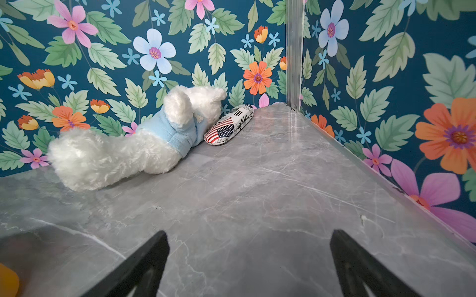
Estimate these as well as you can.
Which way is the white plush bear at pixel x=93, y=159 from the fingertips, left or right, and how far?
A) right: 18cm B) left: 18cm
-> B) left: 18cm
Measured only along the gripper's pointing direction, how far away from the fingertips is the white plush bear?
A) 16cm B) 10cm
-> B) 10cm
